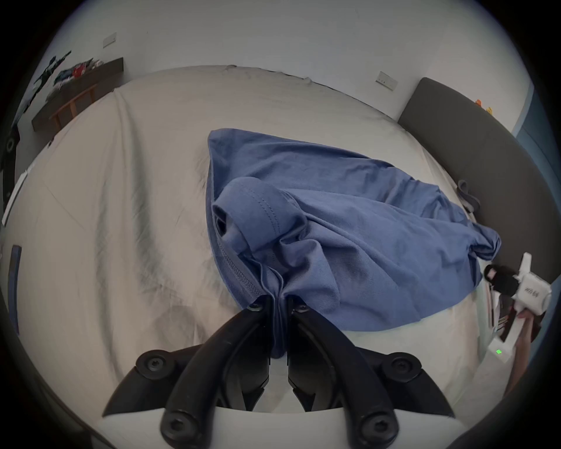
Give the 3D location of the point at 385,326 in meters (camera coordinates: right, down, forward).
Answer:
(0.100, 0.097, 0.118)

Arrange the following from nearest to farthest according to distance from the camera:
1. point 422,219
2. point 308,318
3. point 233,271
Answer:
1. point 308,318
2. point 233,271
3. point 422,219

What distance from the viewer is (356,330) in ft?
0.379

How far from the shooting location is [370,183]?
0.227 metres

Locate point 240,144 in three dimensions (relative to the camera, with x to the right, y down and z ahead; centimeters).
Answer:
(-5.4, -10.8, 20.1)

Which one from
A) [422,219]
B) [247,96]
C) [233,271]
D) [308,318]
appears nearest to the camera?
[308,318]

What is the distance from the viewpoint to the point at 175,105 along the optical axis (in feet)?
0.834

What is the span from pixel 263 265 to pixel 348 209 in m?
0.114

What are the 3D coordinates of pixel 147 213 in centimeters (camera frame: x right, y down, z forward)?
(-12.5, -1.1, 12.3)

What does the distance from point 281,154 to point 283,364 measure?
228 mm

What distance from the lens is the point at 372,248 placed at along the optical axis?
5.82 inches

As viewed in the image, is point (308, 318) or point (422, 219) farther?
point (422, 219)

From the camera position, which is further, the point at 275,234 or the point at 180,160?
the point at 180,160

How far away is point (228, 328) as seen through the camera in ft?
0.212

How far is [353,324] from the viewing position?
117mm

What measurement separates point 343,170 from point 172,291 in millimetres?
251

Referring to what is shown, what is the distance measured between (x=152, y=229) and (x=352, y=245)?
176 millimetres

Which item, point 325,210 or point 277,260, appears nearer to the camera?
point 277,260

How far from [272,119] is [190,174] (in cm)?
20.3

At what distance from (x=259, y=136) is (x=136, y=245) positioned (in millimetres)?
200

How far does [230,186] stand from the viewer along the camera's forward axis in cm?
12.5

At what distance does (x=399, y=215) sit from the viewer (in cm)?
19.6

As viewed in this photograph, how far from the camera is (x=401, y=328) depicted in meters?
0.119
